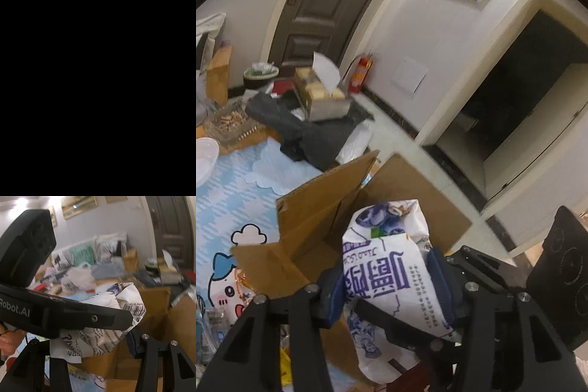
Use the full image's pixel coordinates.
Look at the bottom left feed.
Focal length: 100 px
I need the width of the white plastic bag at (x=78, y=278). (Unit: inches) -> 6.1
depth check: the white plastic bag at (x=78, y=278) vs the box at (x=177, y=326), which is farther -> white plastic bag
